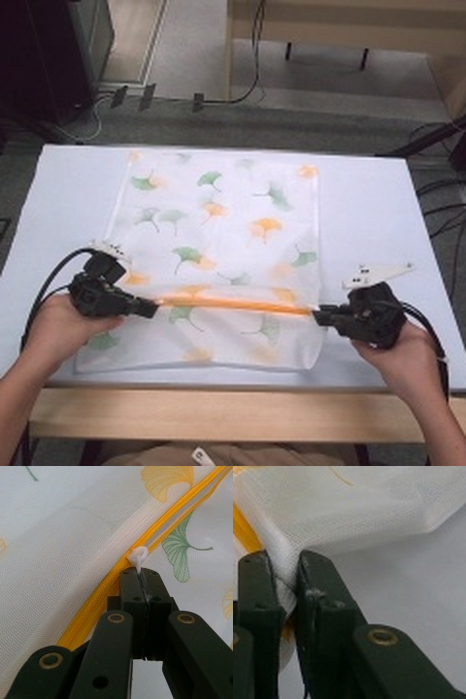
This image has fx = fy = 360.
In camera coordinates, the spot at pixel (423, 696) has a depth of 0.06 m.
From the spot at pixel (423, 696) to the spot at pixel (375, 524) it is 0.09 m.
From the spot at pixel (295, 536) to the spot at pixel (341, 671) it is 0.04 m.
